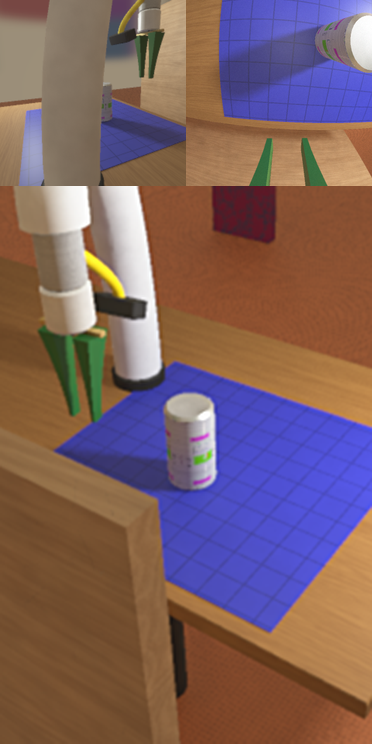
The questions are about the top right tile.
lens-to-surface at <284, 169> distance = 49.4 centimeters
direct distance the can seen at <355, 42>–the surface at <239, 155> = 62.4 centimeters
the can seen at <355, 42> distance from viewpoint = 10.0 centimeters
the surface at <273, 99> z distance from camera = 25.7 centimeters
